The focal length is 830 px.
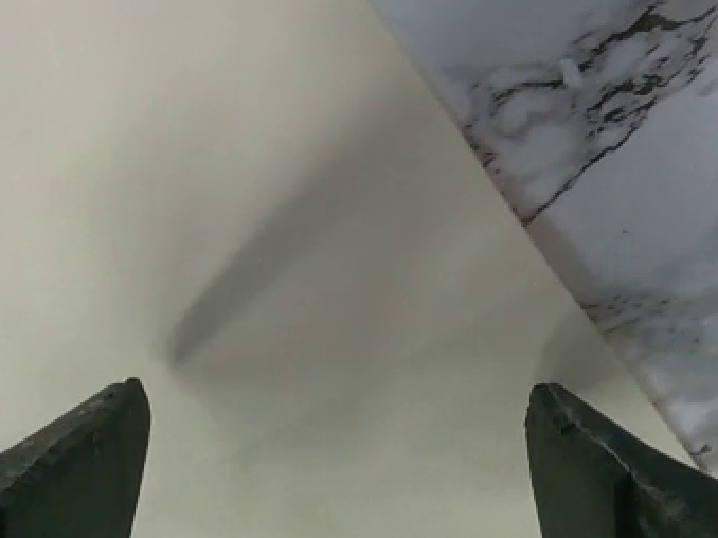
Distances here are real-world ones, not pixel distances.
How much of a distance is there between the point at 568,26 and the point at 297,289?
0.068 metres

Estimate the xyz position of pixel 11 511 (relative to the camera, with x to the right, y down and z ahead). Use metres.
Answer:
(-0.039, 0.028, 0.093)

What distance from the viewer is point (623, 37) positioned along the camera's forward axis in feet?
0.415

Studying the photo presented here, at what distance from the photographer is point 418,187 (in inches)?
5.71

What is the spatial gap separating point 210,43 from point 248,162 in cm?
2.1

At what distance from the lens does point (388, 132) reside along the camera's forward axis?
14.2 cm

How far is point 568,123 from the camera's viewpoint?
0.134 metres

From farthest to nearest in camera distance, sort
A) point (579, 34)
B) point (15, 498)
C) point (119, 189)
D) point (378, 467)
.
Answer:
1. point (378, 467)
2. point (119, 189)
3. point (579, 34)
4. point (15, 498)

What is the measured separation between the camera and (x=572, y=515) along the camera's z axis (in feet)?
0.379

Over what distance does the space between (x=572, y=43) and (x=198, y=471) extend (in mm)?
123

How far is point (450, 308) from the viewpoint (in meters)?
0.155

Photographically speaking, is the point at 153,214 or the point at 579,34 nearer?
the point at 579,34

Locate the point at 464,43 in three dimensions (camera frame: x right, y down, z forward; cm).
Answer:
(1.7, -3.5, 13.2)

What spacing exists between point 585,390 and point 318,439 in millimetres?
57

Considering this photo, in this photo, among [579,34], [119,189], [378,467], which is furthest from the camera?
[378,467]

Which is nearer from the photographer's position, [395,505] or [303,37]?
[303,37]

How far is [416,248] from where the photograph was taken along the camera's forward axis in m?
0.151

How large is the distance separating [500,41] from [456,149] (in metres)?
0.019

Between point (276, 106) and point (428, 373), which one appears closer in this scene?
point (276, 106)

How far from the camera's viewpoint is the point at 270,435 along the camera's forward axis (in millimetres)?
180

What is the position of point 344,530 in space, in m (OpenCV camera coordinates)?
(-0.003, 0.060, 0.189)

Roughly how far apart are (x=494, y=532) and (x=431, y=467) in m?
0.022

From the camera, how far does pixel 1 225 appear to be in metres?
0.168
